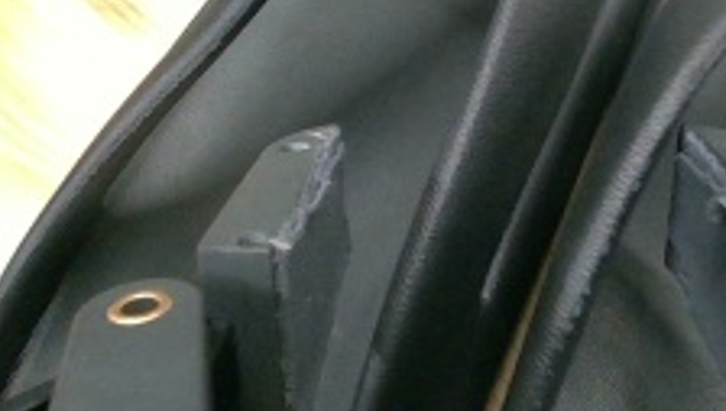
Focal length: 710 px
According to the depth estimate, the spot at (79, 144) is 8.5 inches from the camera.
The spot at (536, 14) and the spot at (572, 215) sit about 1.2 inches from each other.
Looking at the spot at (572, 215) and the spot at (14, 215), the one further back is the spot at (14, 215).
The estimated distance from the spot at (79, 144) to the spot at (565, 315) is 6.8 inches.
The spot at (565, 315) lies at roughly 3.2 inches from the camera.
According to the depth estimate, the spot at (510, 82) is 3.5 inches from the camera.
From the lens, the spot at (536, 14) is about 3.7 inches away.
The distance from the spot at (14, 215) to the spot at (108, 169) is 1.9 inches.
